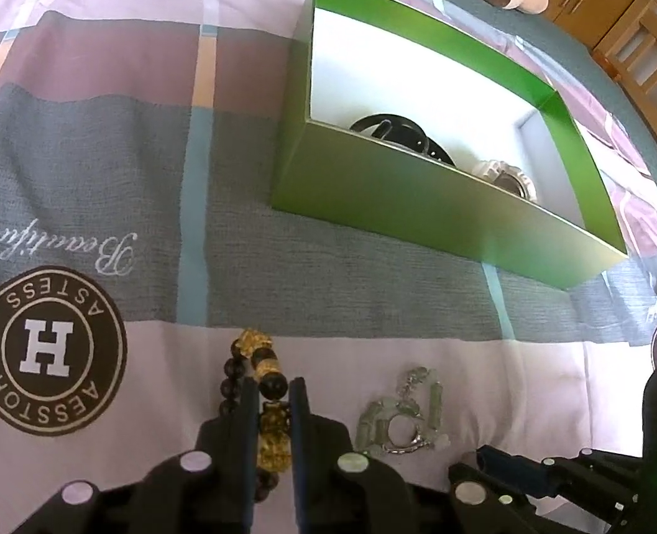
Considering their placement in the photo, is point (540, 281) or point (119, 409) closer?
point (119, 409)

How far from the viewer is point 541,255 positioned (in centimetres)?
24.7

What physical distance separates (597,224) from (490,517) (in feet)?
1.012

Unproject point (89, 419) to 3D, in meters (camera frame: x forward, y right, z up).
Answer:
(0.134, -0.104, -0.067)

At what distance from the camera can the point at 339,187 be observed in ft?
0.649

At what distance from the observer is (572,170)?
30.6 cm

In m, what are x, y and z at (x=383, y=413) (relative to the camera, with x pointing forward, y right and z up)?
(0.188, 0.030, -0.075)

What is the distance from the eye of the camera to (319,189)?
20.0 centimetres

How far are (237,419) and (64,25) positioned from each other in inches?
13.85

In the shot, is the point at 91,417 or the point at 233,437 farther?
the point at 91,417

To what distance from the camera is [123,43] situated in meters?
0.239

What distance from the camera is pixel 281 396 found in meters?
0.123

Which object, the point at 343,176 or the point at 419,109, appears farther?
the point at 419,109

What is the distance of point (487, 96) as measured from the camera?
0.346 m

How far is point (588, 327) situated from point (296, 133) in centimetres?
30.3

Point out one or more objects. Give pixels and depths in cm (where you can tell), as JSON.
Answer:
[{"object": "black-and-gold bead bracelet", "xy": [265, 378]}, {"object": "open green box", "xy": [426, 208], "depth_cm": 21.0}, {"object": "black band", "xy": [395, 131]}, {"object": "bedspread", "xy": [85, 157], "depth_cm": 18.6}]

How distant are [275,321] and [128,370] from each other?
76mm

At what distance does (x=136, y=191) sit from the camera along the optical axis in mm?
189
